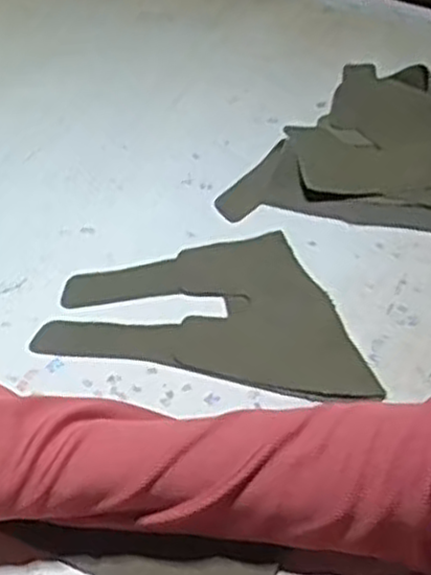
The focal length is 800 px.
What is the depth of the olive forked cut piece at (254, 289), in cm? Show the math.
Edges: (35, 333), (384, 392)
Physical span ≈ 23.4 cm
Apparent span = √((384 − 35)² + (392 − 333)²) = 354 px
Depth = focal length × physical span ÷ apparent span = 800 × 23.4 ÷ 354 = 52.9 cm
